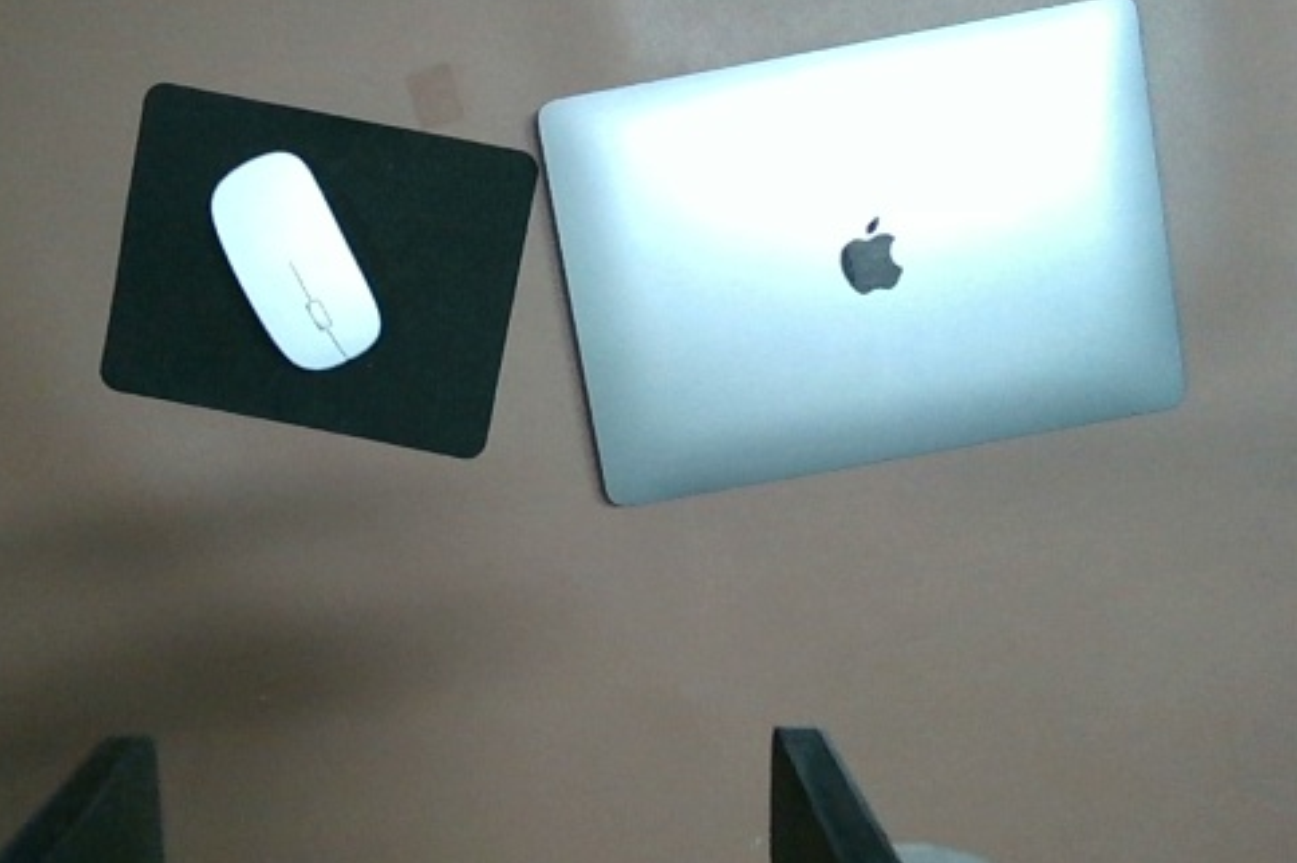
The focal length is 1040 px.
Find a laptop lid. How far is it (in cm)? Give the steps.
Position in the image: (869, 250)
Edges: (570, 308), (1158, 198)
Span in the image = √((1158 - 570)² + (308 - 198)²) = 598 px
Actual span ≈ 30.1 cm
Distance from the camera = focal length · actual span / span in the image = 1040 · 30.1 / 598 = 52.3 cm
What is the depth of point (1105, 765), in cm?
55.6
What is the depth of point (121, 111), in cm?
53.4
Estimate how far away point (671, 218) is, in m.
0.53
